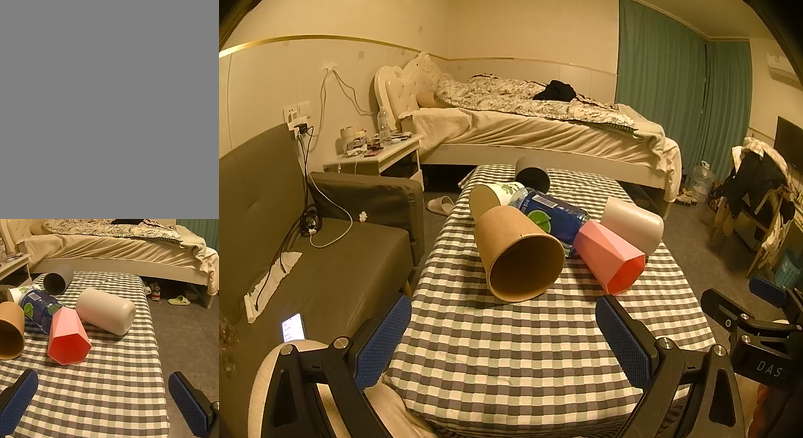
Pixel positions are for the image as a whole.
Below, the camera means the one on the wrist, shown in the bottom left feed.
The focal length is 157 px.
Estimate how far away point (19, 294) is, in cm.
32.2
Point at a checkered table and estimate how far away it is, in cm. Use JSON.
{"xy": [99, 397], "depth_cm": 20.6}
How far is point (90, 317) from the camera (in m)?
0.30
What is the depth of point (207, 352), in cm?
92.4
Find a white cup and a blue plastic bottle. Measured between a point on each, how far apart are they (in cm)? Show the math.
White cup: at (107, 311), depth ≈ 28.1 cm
Blue plastic bottle: at (40, 307), depth ≈ 27.7 cm
Gap across the image ≈ 12.4 cm
Depth gap = 28.1 - 27.7 = 0.4 cm
Straight-line distance = sqrt(gap across the image^2 + depth gap^2) = sqrt(12.4^2 + 0.4^2) = 12.4 cm
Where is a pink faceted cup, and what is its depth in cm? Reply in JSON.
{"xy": [67, 337], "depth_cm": 21.9}
